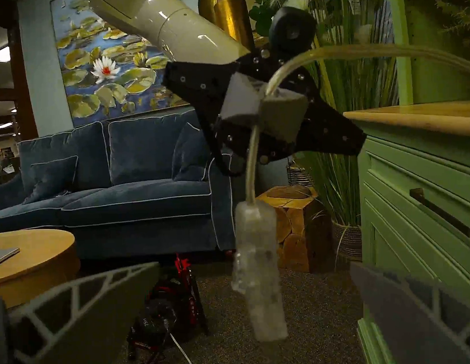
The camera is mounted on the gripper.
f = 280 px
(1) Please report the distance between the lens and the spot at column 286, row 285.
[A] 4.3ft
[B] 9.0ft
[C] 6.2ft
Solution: A
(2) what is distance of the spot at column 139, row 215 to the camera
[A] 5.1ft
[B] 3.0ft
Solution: A
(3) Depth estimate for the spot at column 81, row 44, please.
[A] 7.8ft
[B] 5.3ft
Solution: A
